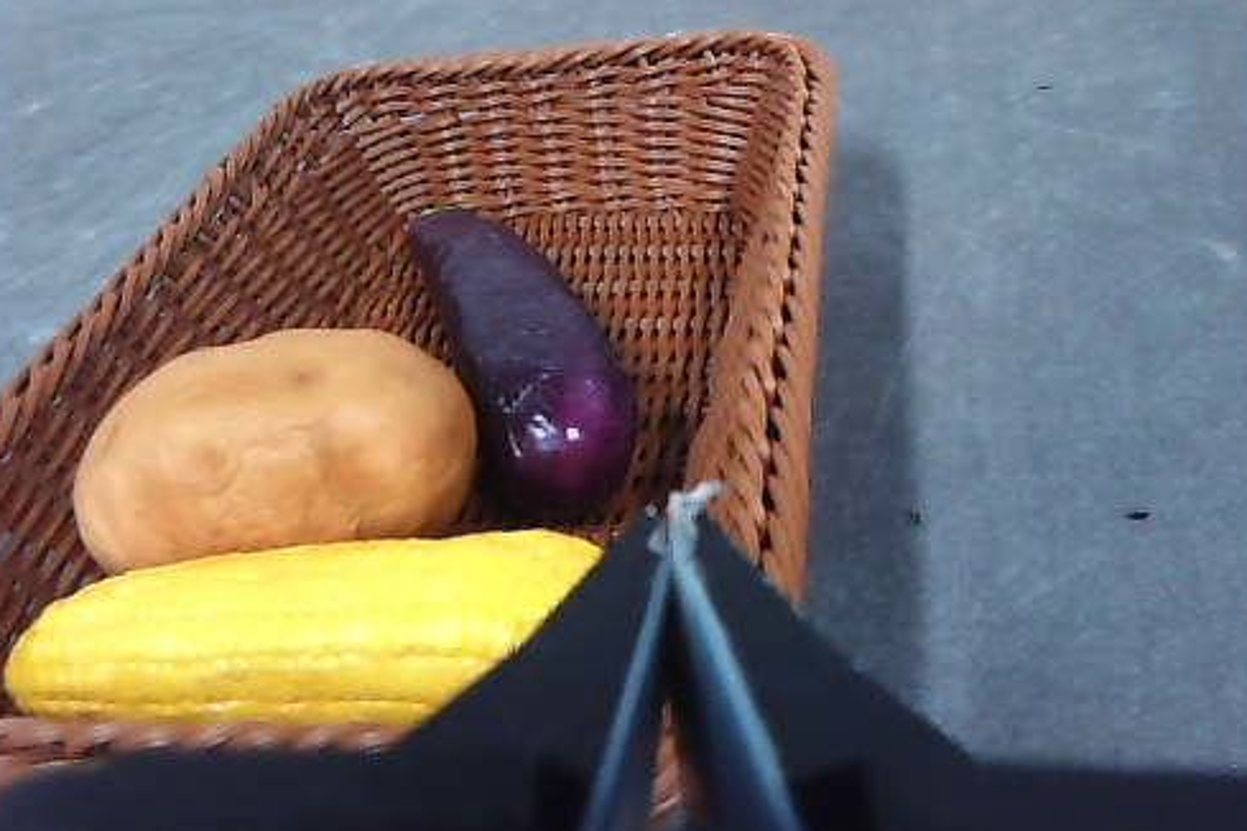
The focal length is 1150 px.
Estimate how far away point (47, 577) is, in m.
0.266
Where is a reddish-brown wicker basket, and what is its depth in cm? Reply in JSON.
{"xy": [779, 294], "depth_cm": 27.1}
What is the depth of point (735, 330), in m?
0.306
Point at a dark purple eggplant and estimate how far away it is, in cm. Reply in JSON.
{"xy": [526, 358], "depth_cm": 27.9}
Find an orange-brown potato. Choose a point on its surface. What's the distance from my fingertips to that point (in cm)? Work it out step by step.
Where the fingertips would meet: at (684, 534), depth ≈ 13.4 cm
Orange-brown potato: at (274, 444), depth ≈ 24.5 cm
Forward = object depth − fingertip depth = 24.5 − 13.4 = 11.1 cm
Right of the fingertips ≈ -8.7 cm
Down from the fingertips ≈ 0.2 cm
Straight-line distance = √(forward² + right² + down²) = √(11.1² + (-8.7)² + 0.2²) = 14.1 cm
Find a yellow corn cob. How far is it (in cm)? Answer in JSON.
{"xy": [299, 628], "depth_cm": 21.9}
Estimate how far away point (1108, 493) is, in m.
0.288
